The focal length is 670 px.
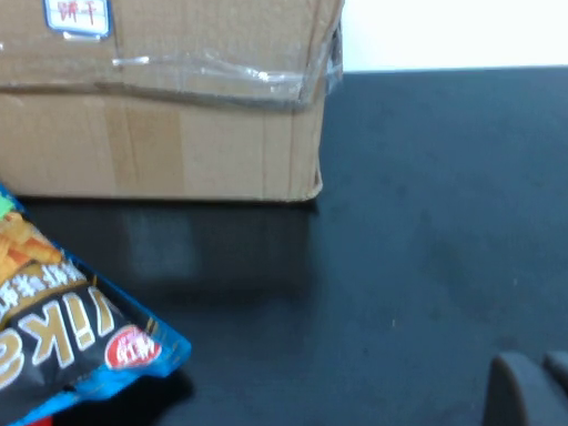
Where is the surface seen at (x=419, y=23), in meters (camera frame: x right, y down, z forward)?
(0.133, -0.185, 0.669)

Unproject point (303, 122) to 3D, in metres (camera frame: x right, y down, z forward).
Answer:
(0.013, -0.062, 0.465)

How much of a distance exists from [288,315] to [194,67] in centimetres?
17.1

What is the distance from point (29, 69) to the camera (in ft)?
1.42

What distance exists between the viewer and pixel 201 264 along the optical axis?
474mm

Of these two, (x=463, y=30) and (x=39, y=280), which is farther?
(x=463, y=30)

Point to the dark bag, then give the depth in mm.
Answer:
(39, 352), 352 mm

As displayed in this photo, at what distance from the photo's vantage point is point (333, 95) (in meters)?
0.65

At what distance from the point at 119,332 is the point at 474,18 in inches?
18.76

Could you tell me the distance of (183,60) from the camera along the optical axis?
421mm

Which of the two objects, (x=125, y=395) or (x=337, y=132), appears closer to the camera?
(x=125, y=395)

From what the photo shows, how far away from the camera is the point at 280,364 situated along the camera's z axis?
412 millimetres

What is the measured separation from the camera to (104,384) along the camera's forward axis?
36.3 cm

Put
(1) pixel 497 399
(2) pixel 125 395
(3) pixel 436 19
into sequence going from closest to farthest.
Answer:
(1) pixel 497 399, (2) pixel 125 395, (3) pixel 436 19

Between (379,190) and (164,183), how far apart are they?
0.17 meters

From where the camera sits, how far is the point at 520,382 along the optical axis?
0.333 ft

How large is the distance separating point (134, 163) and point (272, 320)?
0.16 m

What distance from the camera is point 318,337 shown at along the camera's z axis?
16.89 inches
